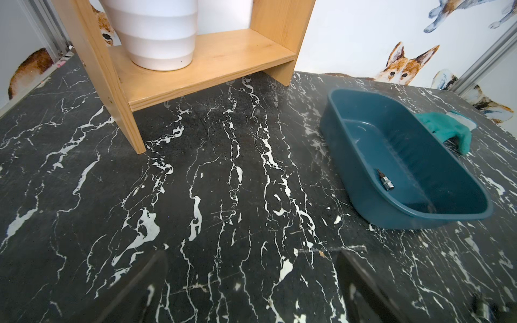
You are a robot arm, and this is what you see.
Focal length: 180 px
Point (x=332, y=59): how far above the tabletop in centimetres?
2.9
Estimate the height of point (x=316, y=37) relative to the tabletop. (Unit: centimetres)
7.4
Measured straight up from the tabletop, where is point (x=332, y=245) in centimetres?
0.0
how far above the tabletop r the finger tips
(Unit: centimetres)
11.3
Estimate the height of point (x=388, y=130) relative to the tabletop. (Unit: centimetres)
2.0
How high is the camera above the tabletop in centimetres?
21.7
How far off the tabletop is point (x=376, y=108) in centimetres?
4.0
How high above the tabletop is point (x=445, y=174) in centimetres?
4.4
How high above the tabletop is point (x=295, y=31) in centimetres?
10.8
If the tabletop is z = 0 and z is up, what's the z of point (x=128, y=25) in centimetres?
13.1
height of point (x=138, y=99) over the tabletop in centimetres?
7.5
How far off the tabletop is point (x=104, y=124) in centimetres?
0.0
